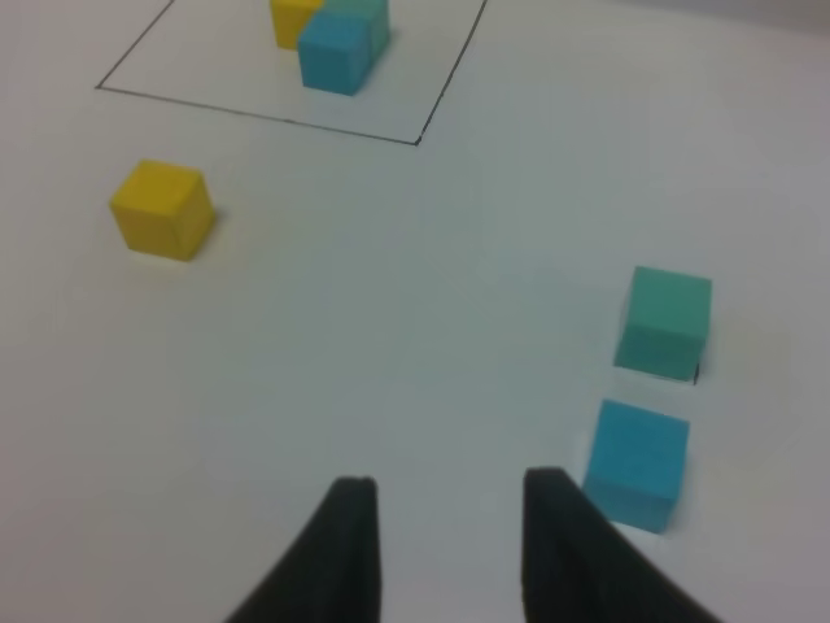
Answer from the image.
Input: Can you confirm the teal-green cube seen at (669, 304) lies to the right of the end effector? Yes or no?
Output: Yes
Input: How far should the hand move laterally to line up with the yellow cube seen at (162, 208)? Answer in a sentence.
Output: The side-to-side move that centers the gripper on the yellow cube seen at (162, 208) is 131 mm to the left.
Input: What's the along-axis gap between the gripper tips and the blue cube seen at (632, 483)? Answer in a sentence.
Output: Along the gripper's pointing direction, the blue cube seen at (632, 483) lies ahead of the fingertips by 177 mm.
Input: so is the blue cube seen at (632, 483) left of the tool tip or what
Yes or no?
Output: No
